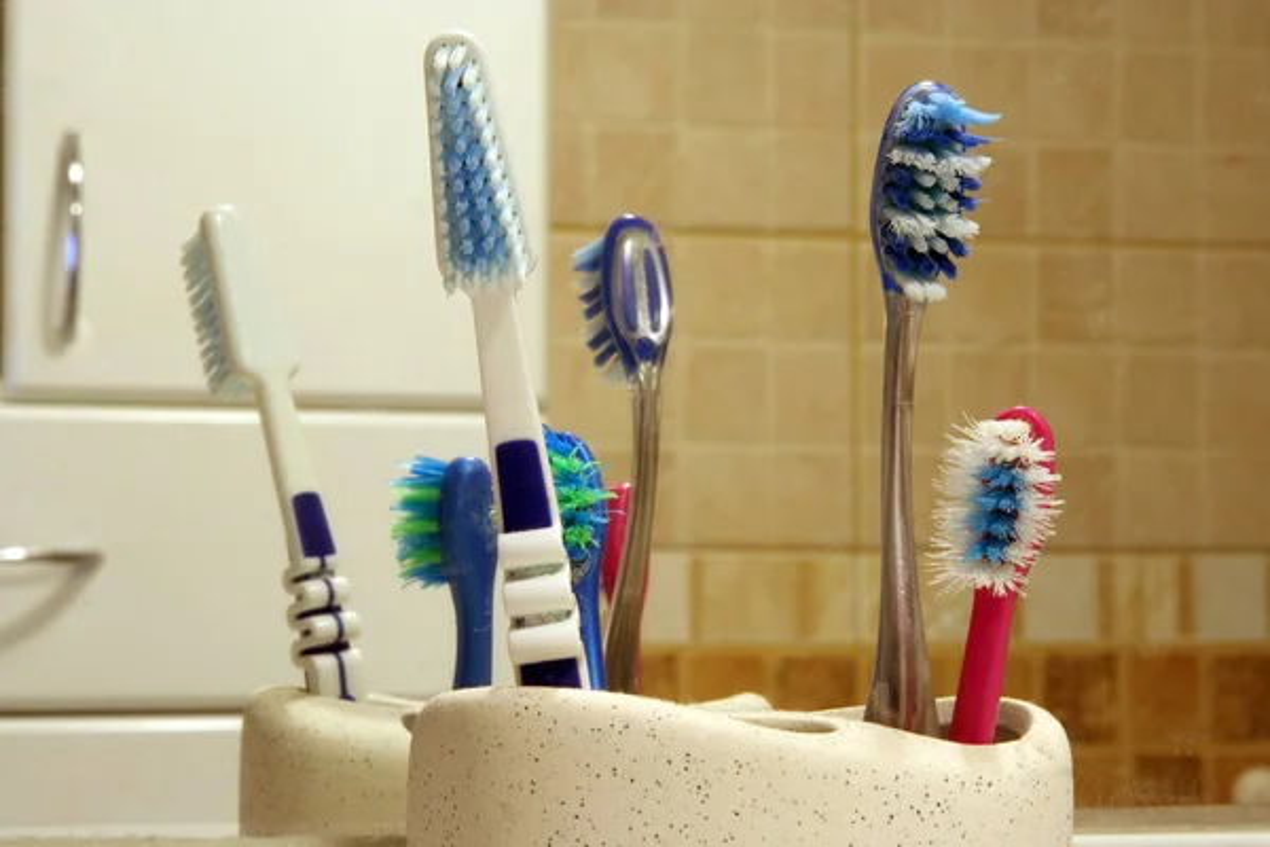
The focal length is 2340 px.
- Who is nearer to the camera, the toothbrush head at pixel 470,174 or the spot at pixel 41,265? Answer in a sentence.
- Checking the toothbrush head at pixel 470,174 against the spot at pixel 41,265, the one with less depth is the toothbrush head at pixel 470,174.
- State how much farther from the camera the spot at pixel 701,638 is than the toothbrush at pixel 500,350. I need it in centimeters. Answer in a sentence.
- With the toothbrush at pixel 500,350 set to zero depth, the spot at pixel 701,638 sits at 15.8 centimeters.
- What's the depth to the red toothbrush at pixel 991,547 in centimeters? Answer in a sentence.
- The distance between the lens and the red toothbrush at pixel 991,547 is 33.9 centimeters.
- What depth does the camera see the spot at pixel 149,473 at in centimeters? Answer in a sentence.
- Measured from the camera, the spot at pixel 149,473 is 42.8 centimeters away.
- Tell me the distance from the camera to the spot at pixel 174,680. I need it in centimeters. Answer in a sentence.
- The spot at pixel 174,680 has a depth from the camera of 42.7 centimeters.
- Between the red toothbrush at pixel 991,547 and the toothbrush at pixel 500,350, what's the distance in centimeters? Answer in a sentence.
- The Euclidean distance from the red toothbrush at pixel 991,547 to the toothbrush at pixel 500,350 measures 7.8 centimeters.
